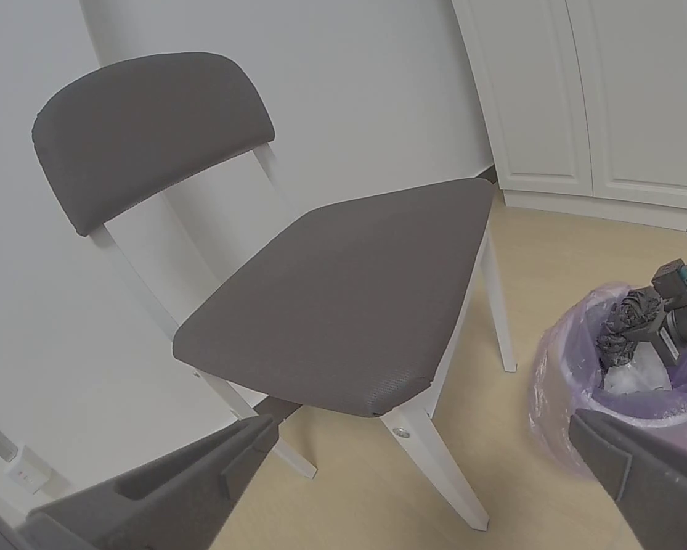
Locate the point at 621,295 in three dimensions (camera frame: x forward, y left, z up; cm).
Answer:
(35.8, -40.5, -3.6)

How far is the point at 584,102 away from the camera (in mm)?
696

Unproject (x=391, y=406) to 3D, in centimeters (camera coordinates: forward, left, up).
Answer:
(20.4, -2.9, -8.7)

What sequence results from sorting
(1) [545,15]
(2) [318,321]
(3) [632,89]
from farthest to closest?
1. (1) [545,15]
2. (3) [632,89]
3. (2) [318,321]

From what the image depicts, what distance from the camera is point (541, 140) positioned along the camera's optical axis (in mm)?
900

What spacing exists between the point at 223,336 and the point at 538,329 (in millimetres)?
672

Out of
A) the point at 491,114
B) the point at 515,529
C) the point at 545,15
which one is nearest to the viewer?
the point at 515,529

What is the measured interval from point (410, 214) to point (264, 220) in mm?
641

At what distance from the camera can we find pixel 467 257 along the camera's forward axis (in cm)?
28.8

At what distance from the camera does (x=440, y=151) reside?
123.6 cm

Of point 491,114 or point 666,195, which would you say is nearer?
point 666,195

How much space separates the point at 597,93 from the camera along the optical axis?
2.111 feet

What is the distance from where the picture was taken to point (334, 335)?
0.906ft

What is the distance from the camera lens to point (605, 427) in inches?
2.46

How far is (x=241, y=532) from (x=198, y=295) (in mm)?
566

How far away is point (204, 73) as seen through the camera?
0.476 meters

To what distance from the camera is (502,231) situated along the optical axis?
1.079 meters

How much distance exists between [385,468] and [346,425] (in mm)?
154

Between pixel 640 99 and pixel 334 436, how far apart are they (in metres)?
1.185

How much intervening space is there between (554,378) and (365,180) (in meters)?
0.914

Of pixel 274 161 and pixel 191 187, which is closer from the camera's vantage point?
pixel 274 161

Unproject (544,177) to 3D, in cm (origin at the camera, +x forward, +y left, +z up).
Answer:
(97.1, -71.5, 35.4)

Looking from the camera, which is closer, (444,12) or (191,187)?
(191,187)
